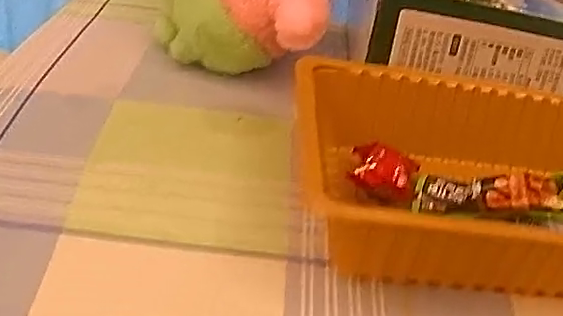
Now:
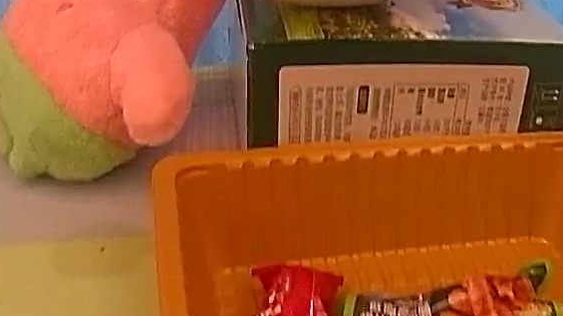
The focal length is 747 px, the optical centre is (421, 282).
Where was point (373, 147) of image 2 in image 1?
[456, 80]
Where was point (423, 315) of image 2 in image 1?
[475, 192]
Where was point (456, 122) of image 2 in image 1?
[520, 76]
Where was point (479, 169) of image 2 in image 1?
[532, 113]
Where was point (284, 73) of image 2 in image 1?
[403, 13]
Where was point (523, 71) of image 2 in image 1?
out of view
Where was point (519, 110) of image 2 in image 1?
out of view
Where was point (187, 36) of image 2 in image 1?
out of view
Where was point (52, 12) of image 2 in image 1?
out of view
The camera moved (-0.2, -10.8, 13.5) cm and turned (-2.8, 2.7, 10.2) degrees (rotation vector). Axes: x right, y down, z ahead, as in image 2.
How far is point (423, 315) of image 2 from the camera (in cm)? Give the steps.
Match in image 1: (475, 192)
Lens distortion: small
Corrected for the turn = (475, 192) rotated by (2.8, -2.7, -10.2) degrees = (420, 150)
Disparity in y = 150 - 315 = -165 px
Pixels from centre = 150 - 282 = -132 px
Depth = (focal length * move down - pixels from centre * move ahead) / disparity = (747 * (-10.8) - (-132) * 13.5) / (-165) = (-8067.6 - (-1782)) / (-165) = -6285.6 / (-165) = 38.1 cm
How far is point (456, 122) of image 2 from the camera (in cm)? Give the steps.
Match in image 1: (520, 76)
Lens distortion: too large to triangulate
Depth ≈ 44.5 cm
